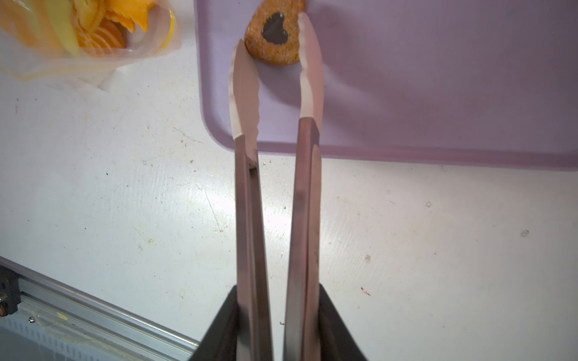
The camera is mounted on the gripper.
**Question:** In the gripper frame, how far must I translate up or down so I'm aligned with the lilac tray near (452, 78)? Round it.
**Answer:** Up: 8 centimetres.

**Question:** Distance the end effector must still advance to draw level with the lilac tray? Round it.
**Answer:** 11 centimetres.

**Question:** Need the left-right offset of the lilac tray wrt the fingertips. Round it.
**Answer:** Right: 13 centimetres.

